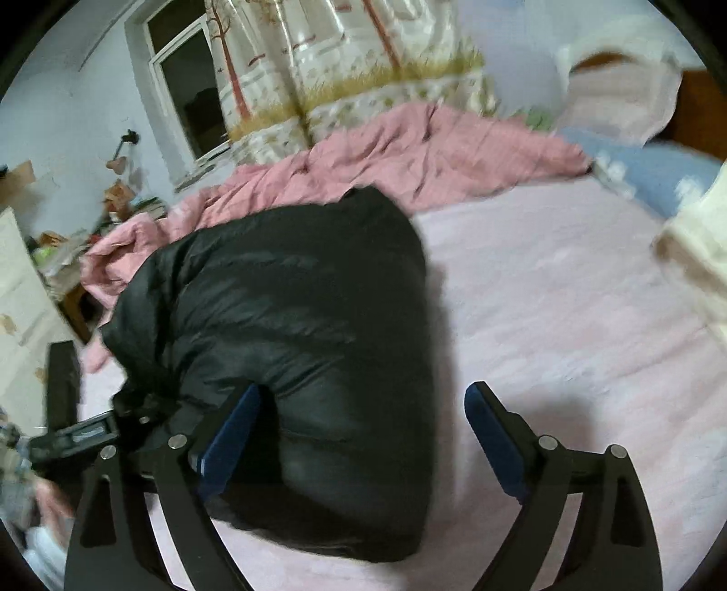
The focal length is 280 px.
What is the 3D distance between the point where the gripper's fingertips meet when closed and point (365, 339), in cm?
2.2

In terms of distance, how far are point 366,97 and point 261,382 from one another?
3.824 ft

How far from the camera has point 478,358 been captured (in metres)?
0.225

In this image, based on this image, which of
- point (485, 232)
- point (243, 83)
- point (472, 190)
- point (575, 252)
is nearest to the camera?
point (575, 252)

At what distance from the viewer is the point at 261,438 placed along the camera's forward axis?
4.06 inches

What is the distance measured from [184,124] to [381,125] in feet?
4.968

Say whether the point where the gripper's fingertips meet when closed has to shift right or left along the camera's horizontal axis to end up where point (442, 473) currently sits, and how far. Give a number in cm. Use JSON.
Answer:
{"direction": "right", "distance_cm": 5.4}

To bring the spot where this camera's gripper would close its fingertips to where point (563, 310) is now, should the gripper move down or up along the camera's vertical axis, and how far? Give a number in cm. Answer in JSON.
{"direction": "up", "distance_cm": 3.3}

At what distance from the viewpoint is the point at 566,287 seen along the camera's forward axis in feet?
0.771

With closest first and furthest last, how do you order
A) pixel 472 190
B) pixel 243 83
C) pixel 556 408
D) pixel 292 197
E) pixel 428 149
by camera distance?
pixel 556 408
pixel 472 190
pixel 428 149
pixel 292 197
pixel 243 83

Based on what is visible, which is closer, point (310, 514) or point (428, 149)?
point (310, 514)

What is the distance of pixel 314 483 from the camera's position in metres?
0.093

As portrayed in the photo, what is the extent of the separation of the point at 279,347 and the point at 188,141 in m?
1.944

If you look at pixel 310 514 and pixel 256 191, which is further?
pixel 256 191

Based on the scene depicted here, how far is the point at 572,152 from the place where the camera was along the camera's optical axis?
1.245ft

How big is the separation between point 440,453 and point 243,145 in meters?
1.355

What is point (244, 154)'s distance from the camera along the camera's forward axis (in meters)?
1.078

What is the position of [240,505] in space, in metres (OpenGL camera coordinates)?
(-0.051, -0.083, -0.086)

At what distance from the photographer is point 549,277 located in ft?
0.844

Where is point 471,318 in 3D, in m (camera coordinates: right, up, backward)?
(0.108, -0.012, -0.262)

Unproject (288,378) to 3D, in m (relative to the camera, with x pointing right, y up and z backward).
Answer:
(-0.032, -0.032, -0.116)

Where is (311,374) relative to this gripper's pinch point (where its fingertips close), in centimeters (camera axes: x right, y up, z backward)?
(-2.3, 0.7, 1.3)

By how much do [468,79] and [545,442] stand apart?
1313 mm

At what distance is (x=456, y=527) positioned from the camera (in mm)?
125

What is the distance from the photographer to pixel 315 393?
114mm

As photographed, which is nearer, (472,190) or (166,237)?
(472,190)

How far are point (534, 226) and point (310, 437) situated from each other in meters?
0.388
